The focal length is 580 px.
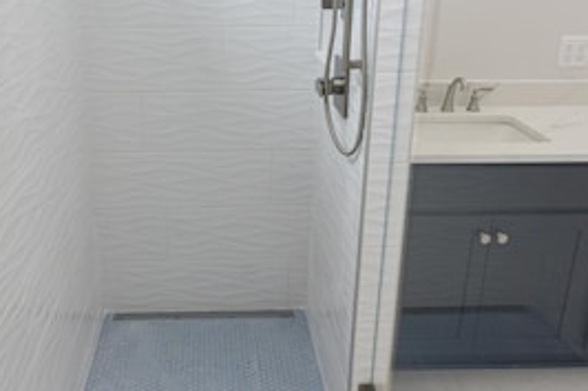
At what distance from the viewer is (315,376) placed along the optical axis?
2.33 meters

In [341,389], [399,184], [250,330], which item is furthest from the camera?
[250,330]

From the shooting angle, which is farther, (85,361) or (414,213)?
(85,361)

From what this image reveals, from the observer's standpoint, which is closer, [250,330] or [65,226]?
[65,226]

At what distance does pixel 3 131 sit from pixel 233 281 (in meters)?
1.47

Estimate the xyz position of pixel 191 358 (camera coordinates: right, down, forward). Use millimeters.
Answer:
(-423, 630, 2349)

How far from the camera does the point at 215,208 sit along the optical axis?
2425mm

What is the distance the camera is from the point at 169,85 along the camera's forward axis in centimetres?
220

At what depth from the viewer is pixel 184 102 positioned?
223 cm

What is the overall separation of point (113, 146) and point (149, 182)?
205mm

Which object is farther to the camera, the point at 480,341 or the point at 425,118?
the point at 480,341

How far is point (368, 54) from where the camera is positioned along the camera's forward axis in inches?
61.9

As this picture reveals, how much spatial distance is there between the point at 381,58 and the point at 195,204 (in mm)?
1157

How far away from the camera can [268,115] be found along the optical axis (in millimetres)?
2303

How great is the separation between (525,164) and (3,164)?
153 centimetres

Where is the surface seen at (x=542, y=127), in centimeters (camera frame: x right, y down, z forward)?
(82, -25, 208)

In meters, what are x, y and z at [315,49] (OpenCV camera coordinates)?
(0.07, -0.57, 2.21)

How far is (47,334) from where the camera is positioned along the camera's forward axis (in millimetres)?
1655

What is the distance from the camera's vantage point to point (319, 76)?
2184 mm

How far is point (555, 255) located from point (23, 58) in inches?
69.8

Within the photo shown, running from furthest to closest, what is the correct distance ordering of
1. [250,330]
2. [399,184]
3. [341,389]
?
[250,330]
[341,389]
[399,184]

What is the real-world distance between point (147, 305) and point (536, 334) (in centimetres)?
151

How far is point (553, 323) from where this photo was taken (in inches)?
83.8
